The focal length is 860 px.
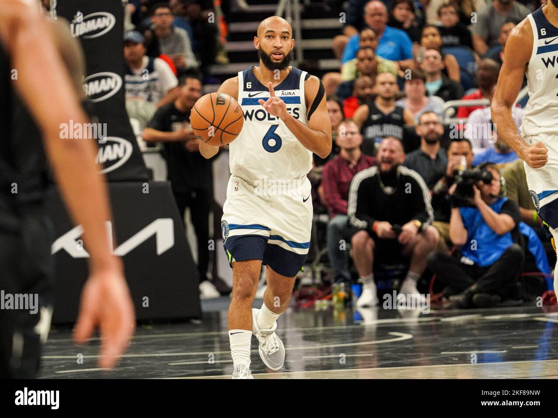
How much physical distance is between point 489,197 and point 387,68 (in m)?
3.70

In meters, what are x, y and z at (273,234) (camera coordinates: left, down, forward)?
(0.04, 0.17, 5.94)

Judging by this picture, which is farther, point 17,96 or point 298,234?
point 298,234

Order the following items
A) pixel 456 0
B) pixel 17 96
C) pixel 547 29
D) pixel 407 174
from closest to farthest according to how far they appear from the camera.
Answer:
pixel 17 96, pixel 547 29, pixel 407 174, pixel 456 0

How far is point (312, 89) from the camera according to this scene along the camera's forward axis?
6.07m

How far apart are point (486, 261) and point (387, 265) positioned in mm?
1273

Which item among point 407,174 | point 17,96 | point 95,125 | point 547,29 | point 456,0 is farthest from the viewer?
point 456,0

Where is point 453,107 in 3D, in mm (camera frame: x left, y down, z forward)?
(-2481, -1446, 12270)

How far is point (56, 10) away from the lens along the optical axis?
8808 mm

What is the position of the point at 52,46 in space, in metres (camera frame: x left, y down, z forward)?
(0.55, -0.40, 2.10)

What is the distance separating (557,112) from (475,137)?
19.7 feet

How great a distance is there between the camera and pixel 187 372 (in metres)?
6.50

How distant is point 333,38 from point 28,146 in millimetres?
14540

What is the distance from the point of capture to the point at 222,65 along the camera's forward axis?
15.6 meters

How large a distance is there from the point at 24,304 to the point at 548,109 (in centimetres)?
399

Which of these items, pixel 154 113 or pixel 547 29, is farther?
pixel 154 113

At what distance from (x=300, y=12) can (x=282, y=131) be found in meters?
11.0

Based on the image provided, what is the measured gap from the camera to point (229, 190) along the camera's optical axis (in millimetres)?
6003

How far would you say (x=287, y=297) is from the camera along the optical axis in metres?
6.29

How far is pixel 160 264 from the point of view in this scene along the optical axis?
919cm

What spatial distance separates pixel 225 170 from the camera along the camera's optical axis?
1194cm

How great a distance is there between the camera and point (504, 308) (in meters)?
9.97
